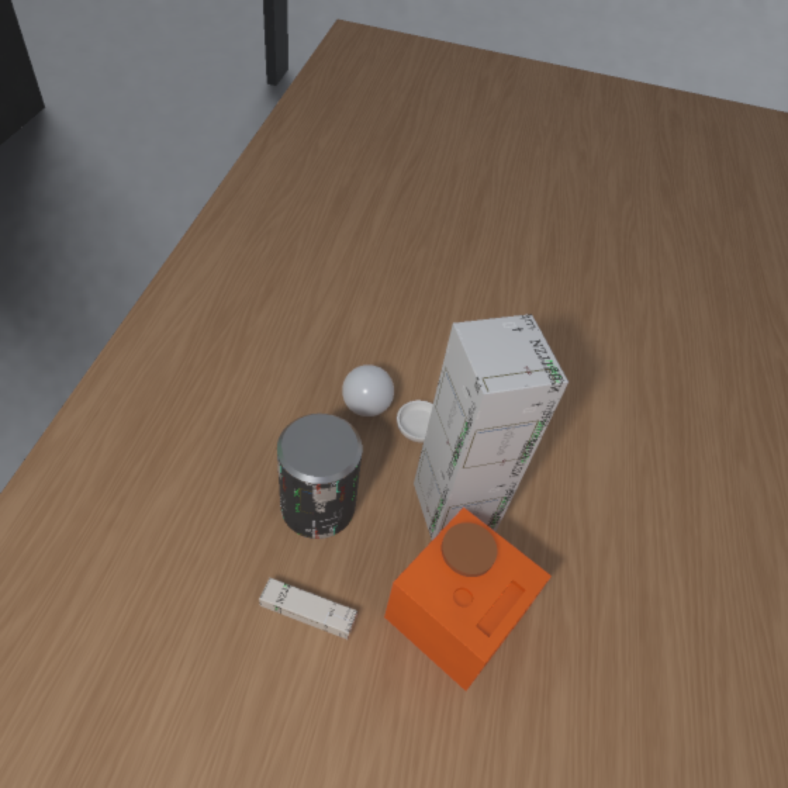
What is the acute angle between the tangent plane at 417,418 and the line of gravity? 90°
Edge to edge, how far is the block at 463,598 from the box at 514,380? 0.4 cm
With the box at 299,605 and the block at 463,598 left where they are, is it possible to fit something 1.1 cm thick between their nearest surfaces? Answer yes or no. yes
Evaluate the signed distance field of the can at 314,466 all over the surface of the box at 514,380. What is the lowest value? 6.4 cm
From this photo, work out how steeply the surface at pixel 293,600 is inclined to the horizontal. 0°
